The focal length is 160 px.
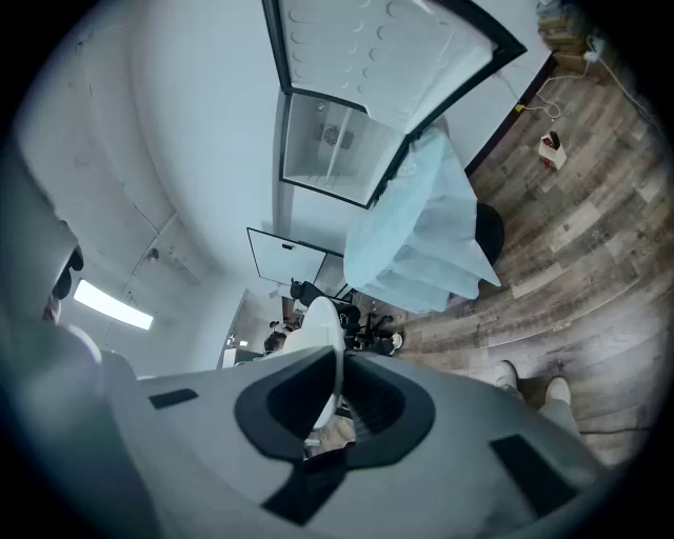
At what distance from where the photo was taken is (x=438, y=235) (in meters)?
0.38

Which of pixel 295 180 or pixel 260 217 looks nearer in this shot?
pixel 295 180

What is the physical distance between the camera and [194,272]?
234.3 cm

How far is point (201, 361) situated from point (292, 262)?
2.60 meters

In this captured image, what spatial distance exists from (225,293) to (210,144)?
2706 mm

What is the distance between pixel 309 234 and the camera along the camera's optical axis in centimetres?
178.8

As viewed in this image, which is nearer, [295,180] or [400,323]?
[295,180]

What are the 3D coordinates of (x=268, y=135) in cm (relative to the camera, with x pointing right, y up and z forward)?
(-47.7, 89.8, 84.6)

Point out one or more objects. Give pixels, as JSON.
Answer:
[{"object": "fridge", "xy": [353, 99]}]

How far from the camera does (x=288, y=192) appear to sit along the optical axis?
1336 mm

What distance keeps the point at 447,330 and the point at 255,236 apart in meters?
1.86

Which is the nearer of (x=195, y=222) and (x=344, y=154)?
(x=344, y=154)

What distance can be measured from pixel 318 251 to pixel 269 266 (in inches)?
35.71

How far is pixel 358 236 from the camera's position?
0.86m

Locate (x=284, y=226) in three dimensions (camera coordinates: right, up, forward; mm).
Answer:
(-608, 460, 1735)

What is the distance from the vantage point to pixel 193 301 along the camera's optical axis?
2.43 m

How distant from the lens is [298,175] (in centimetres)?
67.5

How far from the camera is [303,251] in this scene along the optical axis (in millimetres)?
1649
